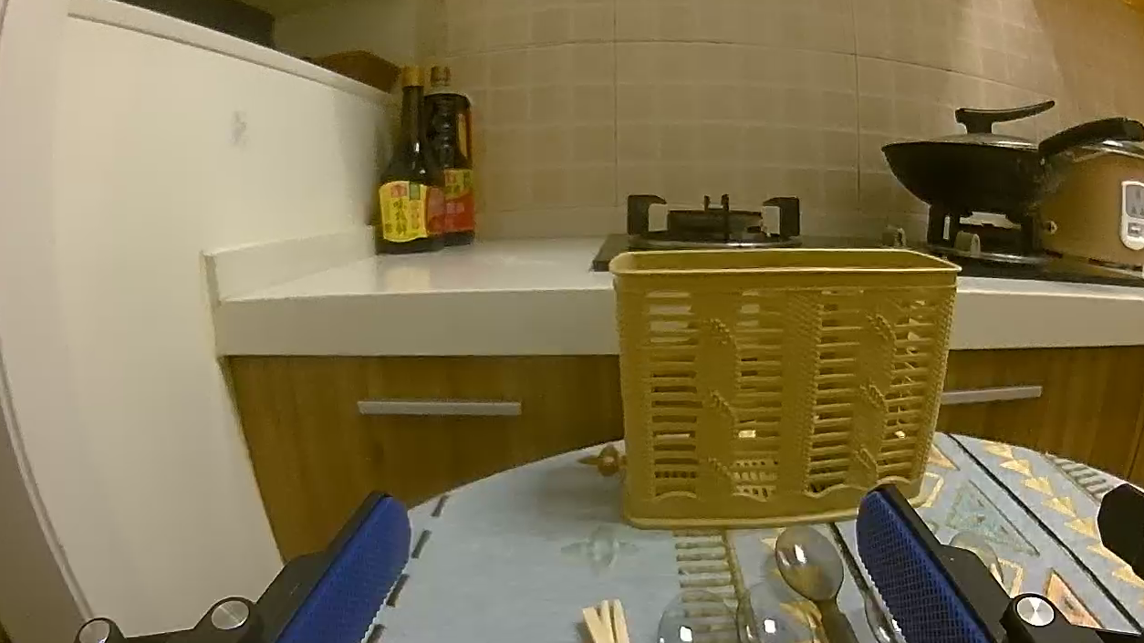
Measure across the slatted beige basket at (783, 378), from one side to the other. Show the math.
True size ≈ 15.9 cm
Opposite edges: (783, 249), (789, 522)
Size in pixels = √((789 - 783)² + (522 - 249)²) = 273 px
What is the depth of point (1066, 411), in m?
0.452
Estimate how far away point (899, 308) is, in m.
0.262
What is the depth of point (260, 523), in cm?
45.4
